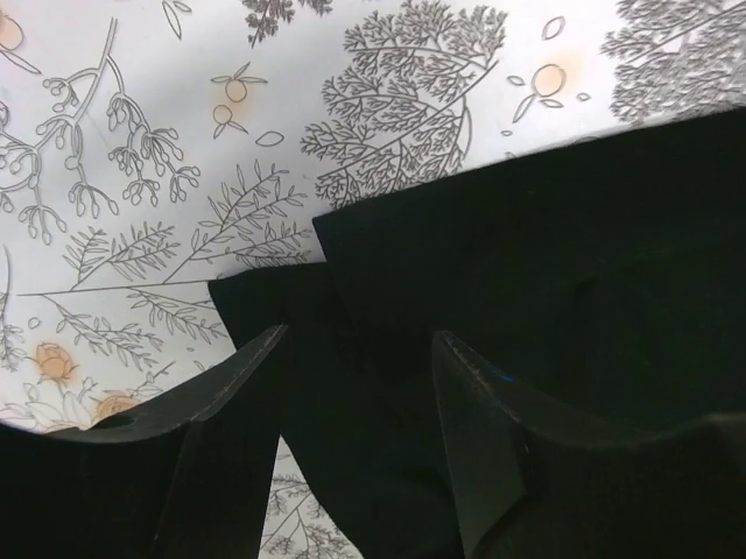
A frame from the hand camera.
**Question:** Which way, and how far, should the hand shift sideways to be centered on the black cloth at (584, 262) (inches)? Use signs: + is right.
**Answer:** 3.0

**Question:** fingertips to the black cloth at (584, 262), forward component along the approach axis only (inches)?
**Answer:** 1.0

